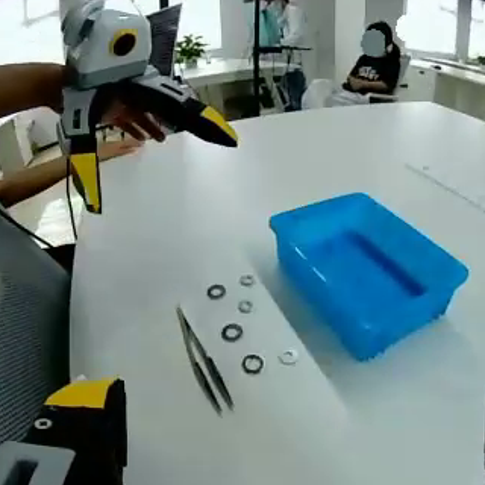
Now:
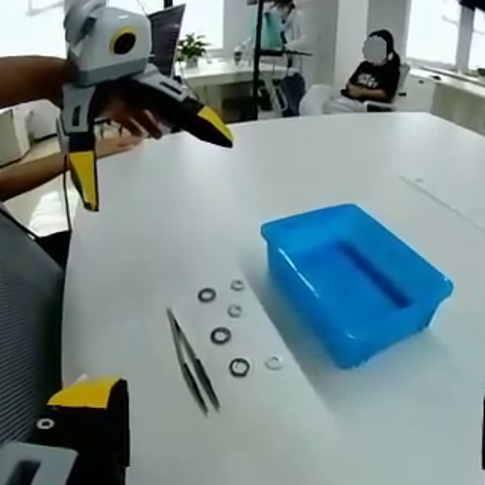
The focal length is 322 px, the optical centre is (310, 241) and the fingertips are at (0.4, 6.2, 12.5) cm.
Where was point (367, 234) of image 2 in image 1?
[378, 223]
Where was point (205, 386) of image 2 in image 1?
[218, 384]
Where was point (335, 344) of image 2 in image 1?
[350, 336]
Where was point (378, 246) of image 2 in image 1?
[389, 234]
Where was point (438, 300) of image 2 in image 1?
[454, 287]
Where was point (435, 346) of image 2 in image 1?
[452, 334]
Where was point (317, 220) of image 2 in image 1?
[326, 210]
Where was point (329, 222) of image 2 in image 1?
[339, 212]
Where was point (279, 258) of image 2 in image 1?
[289, 250]
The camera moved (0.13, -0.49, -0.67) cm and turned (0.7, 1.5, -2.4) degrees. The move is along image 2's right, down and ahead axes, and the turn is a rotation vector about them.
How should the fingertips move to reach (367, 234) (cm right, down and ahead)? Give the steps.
Same point in image 1: (378, 223)
Lens distortion: small
Corrected for the turn = (378, 223) rotated by (-0.7, -1.5, 2.4) degrees = (370, 230)
Parallax in y = 230 - 234 = -4 px, too small to triangulate
Depth ≈ 36.3 cm
Right of the camera ≈ 6.6 cm
Down from the camera ≈ -0.9 cm
Offset = (right, down, depth) - fingertips = (6.6, -0.9, 36.3) - (0.4, 6.2, 12.5) = (6.2, -7.1, 23.8) cm
Between the fingers? no
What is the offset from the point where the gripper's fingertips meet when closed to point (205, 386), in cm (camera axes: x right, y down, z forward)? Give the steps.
Same point in image 1: (218, 384)
Lens distortion: too large to triangulate
Depth ≈ 23.1 cm
Right of the camera ≈ -8.4 cm
Down from the camera ≈ 11.7 cm
Offset = (right, down, depth) - fingertips = (-8.4, 11.7, 23.1) - (0.4, 6.2, 12.5) = (-8.8, 5.5, 10.6) cm
Between the fingers? no
